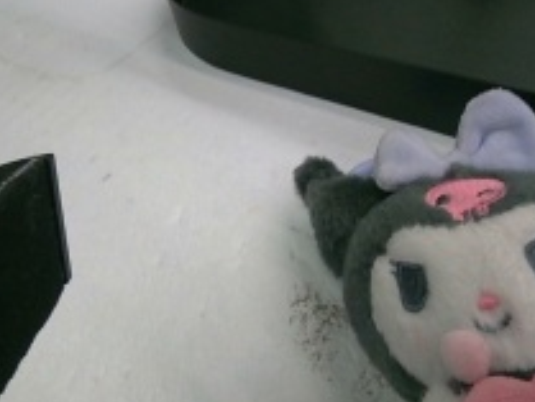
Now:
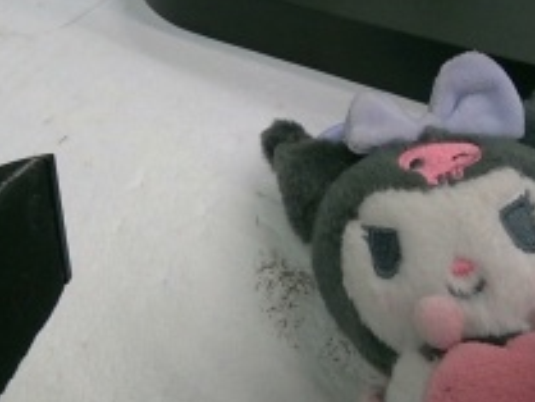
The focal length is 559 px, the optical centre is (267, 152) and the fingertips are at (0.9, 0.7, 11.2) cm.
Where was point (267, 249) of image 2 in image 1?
[301, 283]
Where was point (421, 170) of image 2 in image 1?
[446, 206]
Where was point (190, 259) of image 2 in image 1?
[227, 293]
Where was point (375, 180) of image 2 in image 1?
[402, 216]
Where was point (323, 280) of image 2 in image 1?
[354, 314]
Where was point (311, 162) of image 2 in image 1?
[341, 198]
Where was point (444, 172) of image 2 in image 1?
[469, 208]
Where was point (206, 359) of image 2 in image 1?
[242, 392]
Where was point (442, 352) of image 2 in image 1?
[468, 385]
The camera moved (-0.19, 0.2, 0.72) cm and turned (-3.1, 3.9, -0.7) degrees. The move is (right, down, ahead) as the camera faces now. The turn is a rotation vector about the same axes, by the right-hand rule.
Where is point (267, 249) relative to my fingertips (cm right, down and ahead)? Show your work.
In image 1: (301, 283)
Lens distortion: small
Without the rotation = (301, 283) rotated by (3.1, -3.9, 0.7) degrees = (261, 251)
Shift in x = 261 - 267 = -6 px, too small to triangulate
Estimated depth ≈ 17.4 cm
Right of the camera = (x - centre x) · depth / focal length = (267 - 267) · 17.4 / 559 = 0.0 cm
Down from the camera = (y - centre y) · depth / focal length = (249 - 152) · 17.4 / 559 = 3.0 cm
From the fingertips = (right, down, depth) - fingertips = (0.0, 3.0, 17.4) - (0.9, 0.7, 11.2) = (-0.9, 2.3, 6.2) cm
Is that point where the fingertips would close? no
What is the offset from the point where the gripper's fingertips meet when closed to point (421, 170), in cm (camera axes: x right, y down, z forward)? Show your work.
In image 1: (446, 206)
Lens distortion: small
Without the rotation = (446, 206) rotated by (3.1, -3.9, 0.7) degrees = (404, 177)
Shift in x = 404 - 421 = -17 px
Pixels from centre = 404 - 267 = 137 px
Depth = (focal length · move right - pixels from centre · move ahead) / shift = (559 · (-0.19) - 137 · 0.72) / (-17) = (-106.21 - 98.64) / (-17) = -204.85 / (-17) = 12.0 cm
Right of the camera = (x - centre x) · depth / focal length = (421 - 267) · 12.0 / 559 = 3.3 cm
Down from the camera = (y - centre y) · depth / focal length = (170 - 152) · 12.0 / 559 = 0.4 cm
From the fingertips = (right, down, depth) - fingertips = (3.3, 0.4, 12.0) - (0.9, 0.7, 11.2) = (2.4, -0.3, 0.8) cm
Is that point where the fingertips would close? maybe
